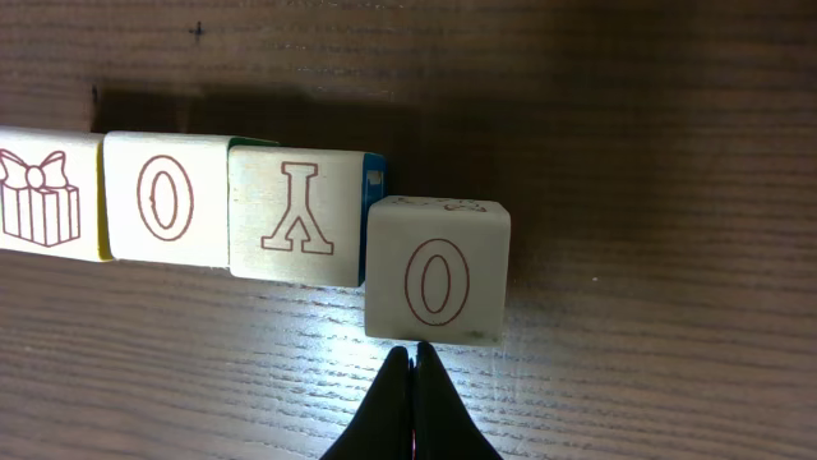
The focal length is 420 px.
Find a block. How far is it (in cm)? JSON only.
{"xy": [438, 243], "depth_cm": 8.4}
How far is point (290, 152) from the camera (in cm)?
8.7
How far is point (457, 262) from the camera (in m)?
0.085
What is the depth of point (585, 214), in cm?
11.0
